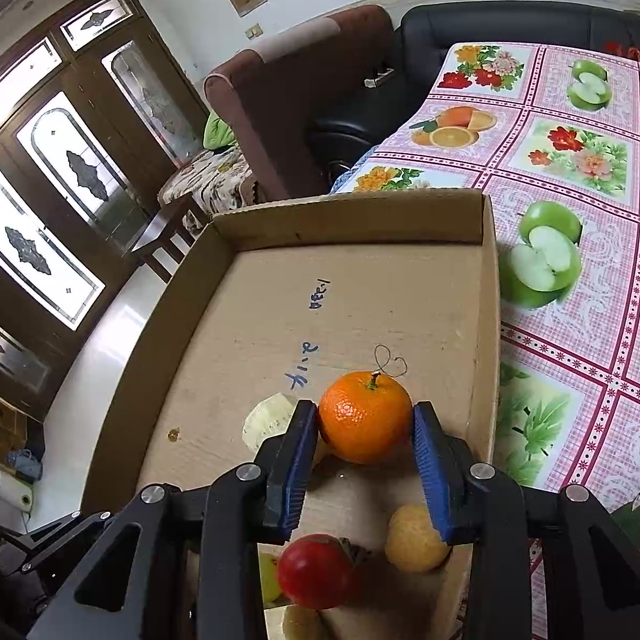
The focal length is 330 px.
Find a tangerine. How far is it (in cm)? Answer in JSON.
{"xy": [364, 412], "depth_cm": 10.9}
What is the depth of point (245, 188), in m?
1.305
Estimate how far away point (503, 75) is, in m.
0.255
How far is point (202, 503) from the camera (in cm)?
6.9
